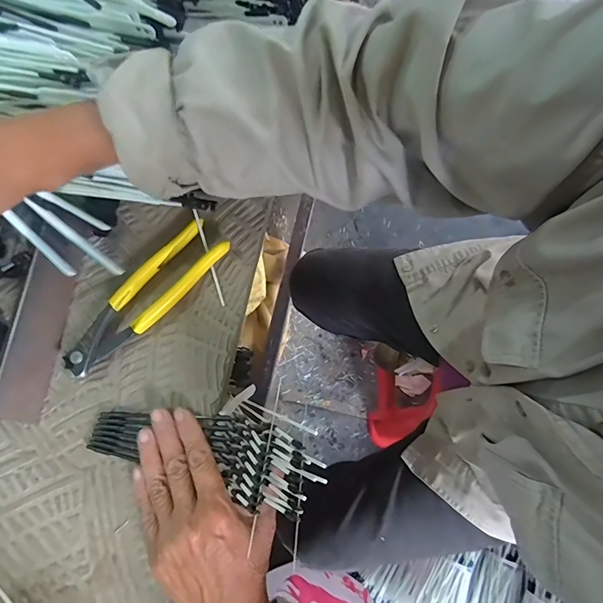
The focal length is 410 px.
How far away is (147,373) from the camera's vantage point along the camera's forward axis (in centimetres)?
34.1

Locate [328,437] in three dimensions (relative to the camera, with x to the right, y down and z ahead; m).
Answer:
(0.074, 0.368, 1.097)

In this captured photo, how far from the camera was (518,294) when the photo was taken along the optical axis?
0.281 m

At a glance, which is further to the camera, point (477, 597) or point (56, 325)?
point (477, 597)

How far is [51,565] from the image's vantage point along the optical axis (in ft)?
1.017

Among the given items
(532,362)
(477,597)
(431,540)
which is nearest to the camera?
(532,362)

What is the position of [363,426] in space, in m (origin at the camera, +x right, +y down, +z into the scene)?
(0.169, 0.336, 1.098)

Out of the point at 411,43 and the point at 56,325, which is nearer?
the point at 411,43

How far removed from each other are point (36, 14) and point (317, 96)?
22.6 cm

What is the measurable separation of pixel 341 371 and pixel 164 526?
0.866 m

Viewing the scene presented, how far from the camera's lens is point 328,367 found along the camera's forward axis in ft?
3.728

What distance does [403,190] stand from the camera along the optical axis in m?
0.280

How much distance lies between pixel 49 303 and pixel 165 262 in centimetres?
10.3

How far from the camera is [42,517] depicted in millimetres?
318

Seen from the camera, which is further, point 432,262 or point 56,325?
point 432,262

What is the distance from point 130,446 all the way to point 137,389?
45 millimetres

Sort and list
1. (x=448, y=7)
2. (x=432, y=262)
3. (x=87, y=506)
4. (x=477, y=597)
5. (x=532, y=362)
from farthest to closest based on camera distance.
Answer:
(x=477, y=597), (x=432, y=262), (x=87, y=506), (x=532, y=362), (x=448, y=7)

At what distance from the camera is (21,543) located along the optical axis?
1.034ft

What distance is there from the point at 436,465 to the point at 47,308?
0.462m

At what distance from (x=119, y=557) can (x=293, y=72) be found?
1.192 feet

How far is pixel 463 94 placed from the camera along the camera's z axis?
21.4 cm

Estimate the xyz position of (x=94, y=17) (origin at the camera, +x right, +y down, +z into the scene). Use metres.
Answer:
(-0.152, -0.209, 0.299)

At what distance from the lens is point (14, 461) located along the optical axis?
32.7cm
